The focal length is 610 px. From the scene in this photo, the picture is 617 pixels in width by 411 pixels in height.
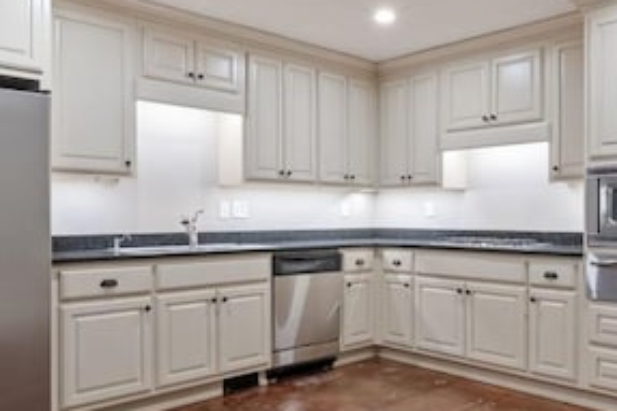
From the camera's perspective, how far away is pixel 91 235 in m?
4.01

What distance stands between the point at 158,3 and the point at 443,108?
2172 millimetres

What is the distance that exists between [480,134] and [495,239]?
2.73 ft

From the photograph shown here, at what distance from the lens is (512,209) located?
14.8 feet

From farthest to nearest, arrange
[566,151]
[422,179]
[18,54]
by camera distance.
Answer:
1. [422,179]
2. [566,151]
3. [18,54]

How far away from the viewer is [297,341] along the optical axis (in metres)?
4.25

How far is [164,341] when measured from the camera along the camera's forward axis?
3.62m

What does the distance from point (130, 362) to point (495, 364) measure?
2264 mm

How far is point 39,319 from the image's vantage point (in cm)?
299

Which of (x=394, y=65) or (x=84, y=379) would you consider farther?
(x=394, y=65)

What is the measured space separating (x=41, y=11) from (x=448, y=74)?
2.82 meters

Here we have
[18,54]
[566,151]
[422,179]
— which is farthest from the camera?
[422,179]

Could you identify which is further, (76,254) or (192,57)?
(192,57)

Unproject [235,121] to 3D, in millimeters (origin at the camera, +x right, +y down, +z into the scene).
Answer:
(-501, -602, 4520)

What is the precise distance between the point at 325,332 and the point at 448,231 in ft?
4.55

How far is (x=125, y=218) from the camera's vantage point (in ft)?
13.7

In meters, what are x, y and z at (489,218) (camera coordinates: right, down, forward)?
(1.44, 0.10, 4.66)

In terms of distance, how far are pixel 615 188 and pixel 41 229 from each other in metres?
3.00

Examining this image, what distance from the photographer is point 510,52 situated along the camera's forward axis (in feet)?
13.9

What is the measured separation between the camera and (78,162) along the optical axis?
3.68 meters

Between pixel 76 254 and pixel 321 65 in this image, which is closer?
pixel 76 254

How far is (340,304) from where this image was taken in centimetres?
447

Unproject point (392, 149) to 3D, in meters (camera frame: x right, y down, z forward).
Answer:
(0.73, -0.47, 5.13)
